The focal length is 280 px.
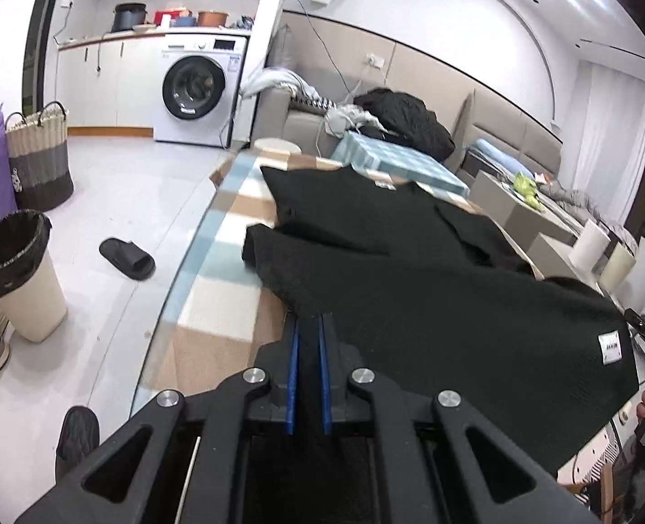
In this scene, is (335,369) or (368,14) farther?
(368,14)

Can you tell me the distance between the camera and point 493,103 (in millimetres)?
2496

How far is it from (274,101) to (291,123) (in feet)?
0.739

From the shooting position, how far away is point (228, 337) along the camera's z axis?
0.829ft

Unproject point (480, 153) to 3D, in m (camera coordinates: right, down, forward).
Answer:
(1.779, -1.181, 2.580)

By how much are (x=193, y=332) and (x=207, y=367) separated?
4.2cm

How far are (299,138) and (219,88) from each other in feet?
2.489

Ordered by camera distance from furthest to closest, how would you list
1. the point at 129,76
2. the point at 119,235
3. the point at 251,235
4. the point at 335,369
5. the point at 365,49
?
the point at 365,49 → the point at 129,76 → the point at 119,235 → the point at 251,235 → the point at 335,369

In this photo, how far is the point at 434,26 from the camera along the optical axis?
6.627 ft

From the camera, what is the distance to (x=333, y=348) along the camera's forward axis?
0.099 meters

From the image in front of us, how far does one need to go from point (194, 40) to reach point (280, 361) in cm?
249.6

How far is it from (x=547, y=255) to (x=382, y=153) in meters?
1.176

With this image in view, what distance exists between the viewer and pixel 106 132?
1918 millimetres

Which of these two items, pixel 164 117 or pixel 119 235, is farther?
pixel 164 117

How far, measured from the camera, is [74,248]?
2.953 ft

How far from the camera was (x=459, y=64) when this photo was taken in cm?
229.1

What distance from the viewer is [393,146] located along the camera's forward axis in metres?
1.810

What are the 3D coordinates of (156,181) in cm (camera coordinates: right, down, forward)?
(-106.6, -51.3, 152.5)

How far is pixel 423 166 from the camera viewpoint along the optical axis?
1.610 meters

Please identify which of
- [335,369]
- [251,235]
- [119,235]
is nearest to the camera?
[335,369]

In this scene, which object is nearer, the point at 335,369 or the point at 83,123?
the point at 335,369

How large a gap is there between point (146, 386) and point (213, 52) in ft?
7.751

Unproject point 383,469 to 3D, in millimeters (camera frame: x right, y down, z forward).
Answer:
(14, 45, 48)
